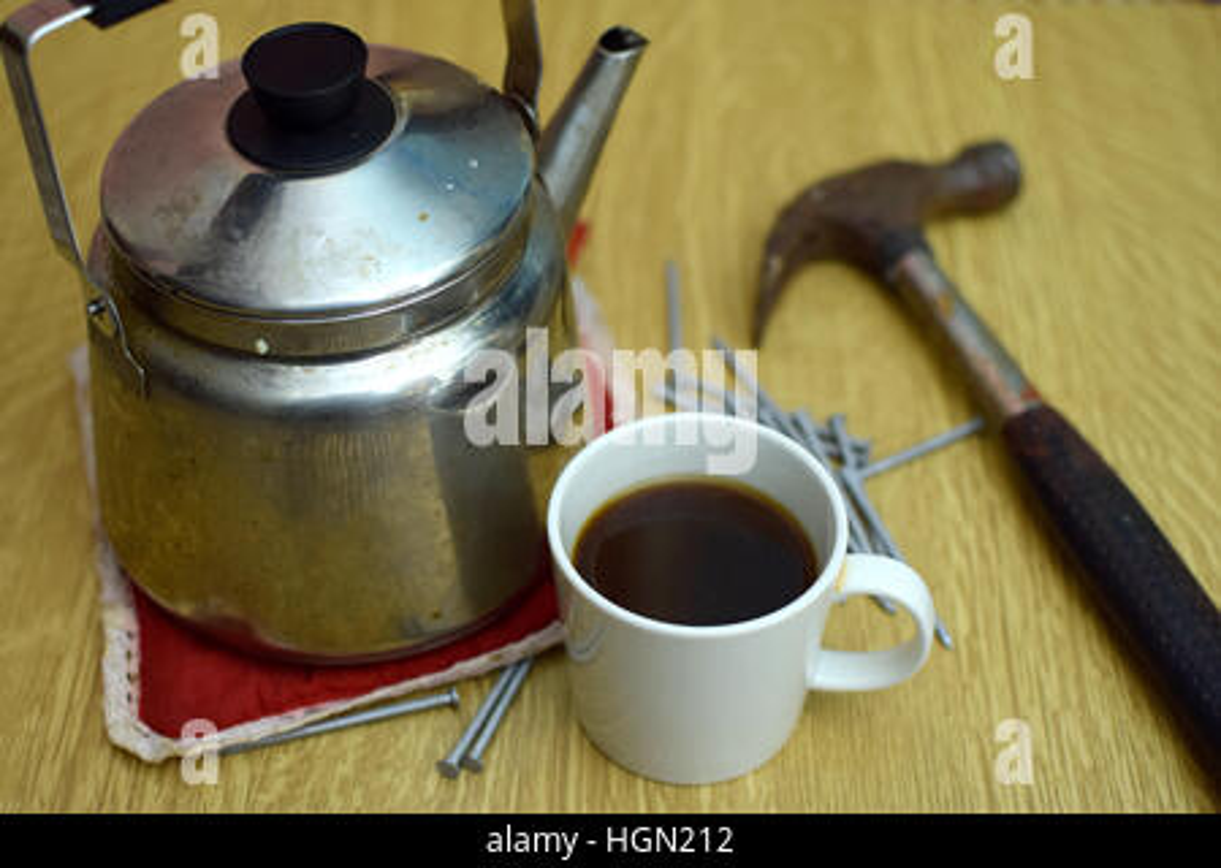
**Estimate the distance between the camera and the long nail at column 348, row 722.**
0.647 m

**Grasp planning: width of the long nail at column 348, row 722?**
0.005 m

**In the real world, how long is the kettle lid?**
0.122 m

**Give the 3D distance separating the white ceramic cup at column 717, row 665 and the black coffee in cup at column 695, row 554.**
0.052 m

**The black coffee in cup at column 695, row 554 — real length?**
0.074 m

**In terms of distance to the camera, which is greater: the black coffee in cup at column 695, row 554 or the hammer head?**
the hammer head

